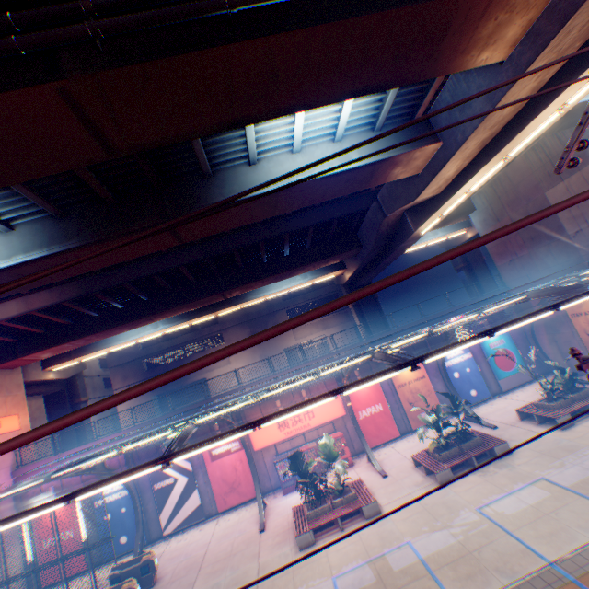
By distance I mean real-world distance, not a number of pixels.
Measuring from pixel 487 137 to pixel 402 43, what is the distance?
633 centimetres

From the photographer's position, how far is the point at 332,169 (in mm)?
3082

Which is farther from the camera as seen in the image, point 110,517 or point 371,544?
point 110,517

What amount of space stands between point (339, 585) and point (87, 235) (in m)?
15.0

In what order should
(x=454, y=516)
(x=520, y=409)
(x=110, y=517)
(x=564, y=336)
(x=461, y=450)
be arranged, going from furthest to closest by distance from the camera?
(x=564, y=336) > (x=110, y=517) > (x=520, y=409) > (x=461, y=450) > (x=454, y=516)

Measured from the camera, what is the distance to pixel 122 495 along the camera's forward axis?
61.5 ft

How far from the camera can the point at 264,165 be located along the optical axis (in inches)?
447

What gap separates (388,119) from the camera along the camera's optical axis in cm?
1209

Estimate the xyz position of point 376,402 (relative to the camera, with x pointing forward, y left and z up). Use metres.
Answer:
(20.95, -5.86, -7.69)

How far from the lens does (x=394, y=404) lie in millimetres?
21125

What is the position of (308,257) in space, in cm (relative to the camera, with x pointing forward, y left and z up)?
(2248, -109, 285)

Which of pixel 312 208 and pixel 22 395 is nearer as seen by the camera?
pixel 312 208

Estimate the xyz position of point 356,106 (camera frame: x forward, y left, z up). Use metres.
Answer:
(10.77, -2.27, 6.88)

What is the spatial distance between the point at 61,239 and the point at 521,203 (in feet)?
86.3

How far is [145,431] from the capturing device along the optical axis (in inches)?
526

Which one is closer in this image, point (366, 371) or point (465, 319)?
point (465, 319)

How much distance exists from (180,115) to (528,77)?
992 centimetres

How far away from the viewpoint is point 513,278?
2302cm

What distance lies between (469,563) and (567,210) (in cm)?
1946

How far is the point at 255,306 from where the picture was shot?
141 ft

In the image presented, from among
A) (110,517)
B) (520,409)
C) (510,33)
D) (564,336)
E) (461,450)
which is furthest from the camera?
(564,336)

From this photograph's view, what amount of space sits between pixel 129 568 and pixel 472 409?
73.0 ft

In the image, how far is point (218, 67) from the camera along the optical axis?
6.10 m
